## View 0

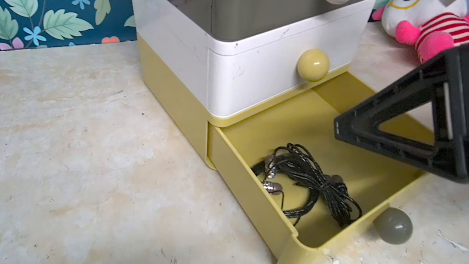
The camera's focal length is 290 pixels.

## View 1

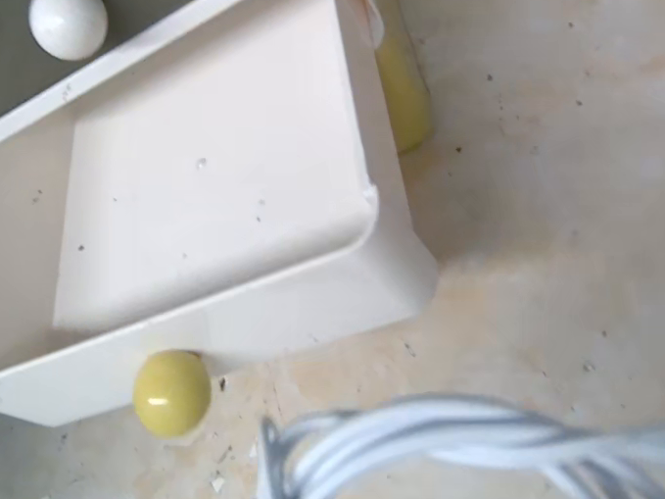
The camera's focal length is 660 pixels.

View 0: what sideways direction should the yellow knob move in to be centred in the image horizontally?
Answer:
Left
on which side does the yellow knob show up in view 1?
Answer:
Left
